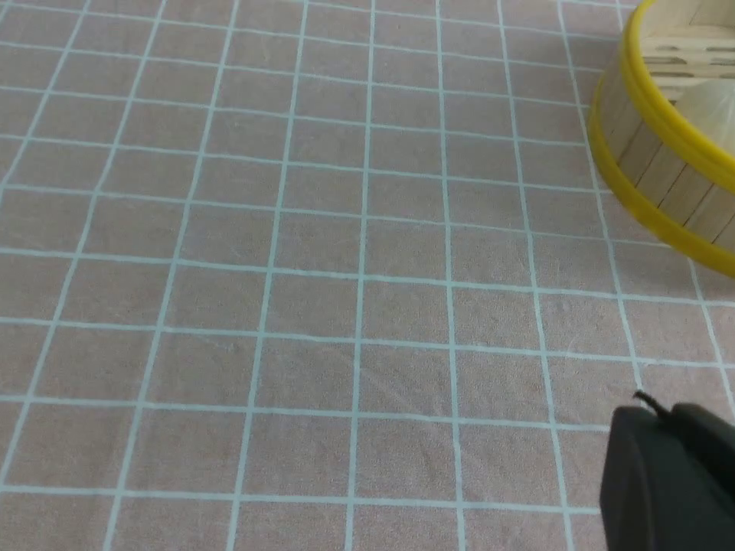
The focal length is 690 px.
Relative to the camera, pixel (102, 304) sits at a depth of 34.4cm.
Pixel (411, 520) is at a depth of 29.5cm.
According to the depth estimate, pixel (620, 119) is 40.6cm from the camera.
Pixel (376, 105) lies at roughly 44.8cm from the camera.
